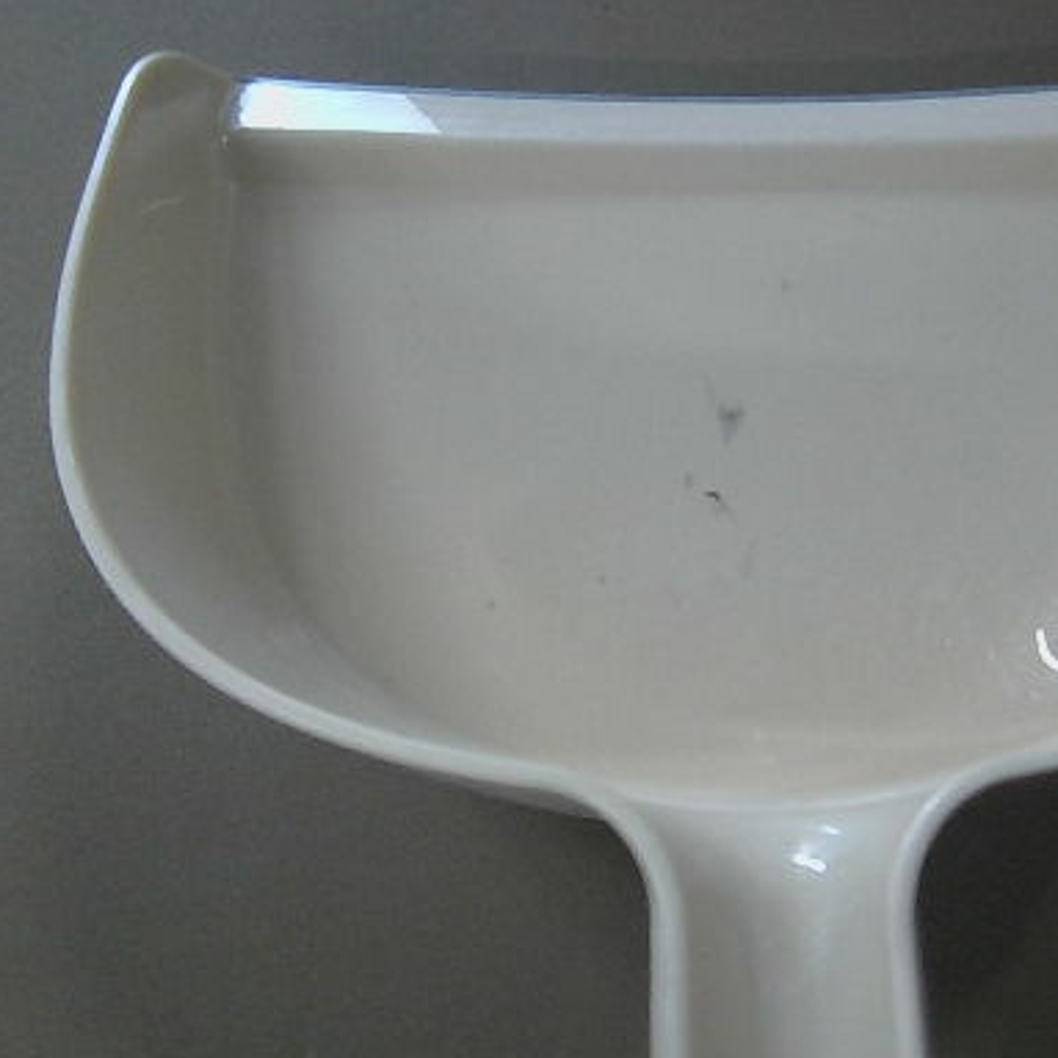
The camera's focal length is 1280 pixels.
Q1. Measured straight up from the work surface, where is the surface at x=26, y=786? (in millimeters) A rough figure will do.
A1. 0 mm

